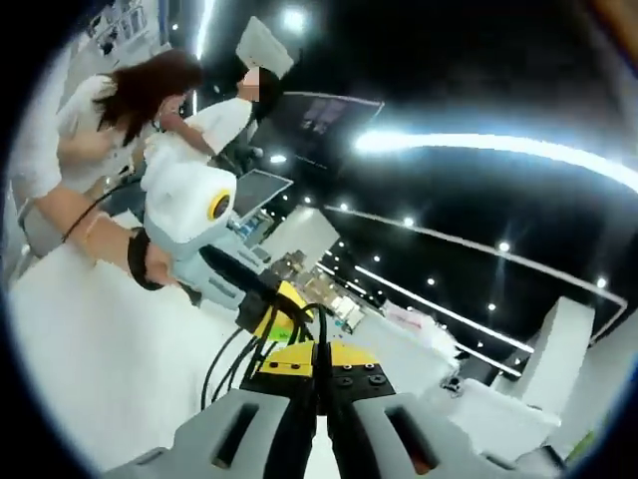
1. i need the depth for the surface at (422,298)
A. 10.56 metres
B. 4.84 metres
B
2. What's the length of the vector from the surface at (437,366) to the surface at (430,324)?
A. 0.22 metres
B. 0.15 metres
B
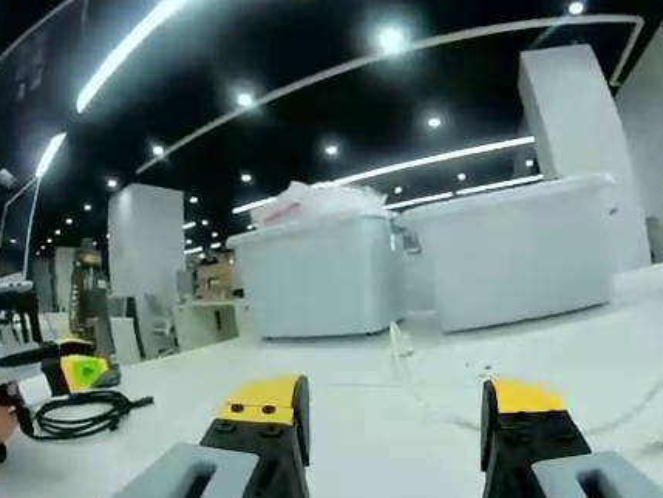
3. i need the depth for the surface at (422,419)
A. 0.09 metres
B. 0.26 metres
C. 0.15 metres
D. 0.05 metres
B
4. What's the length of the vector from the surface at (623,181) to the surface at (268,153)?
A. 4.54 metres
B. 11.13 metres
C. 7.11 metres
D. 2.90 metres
A
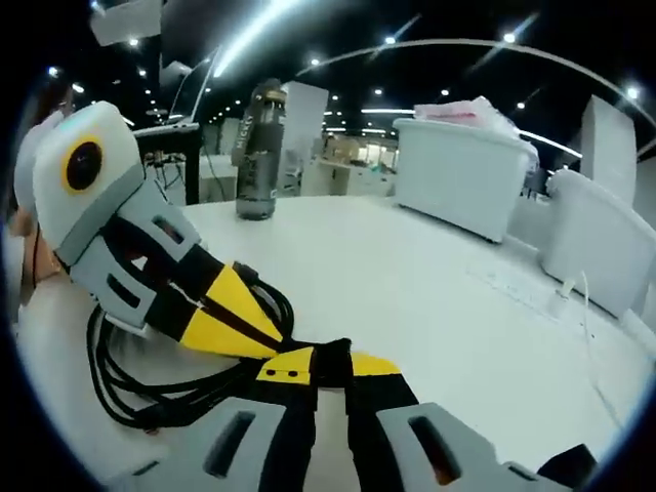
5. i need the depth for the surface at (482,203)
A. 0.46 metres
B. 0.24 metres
A
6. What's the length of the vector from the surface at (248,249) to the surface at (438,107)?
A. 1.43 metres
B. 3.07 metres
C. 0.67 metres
C
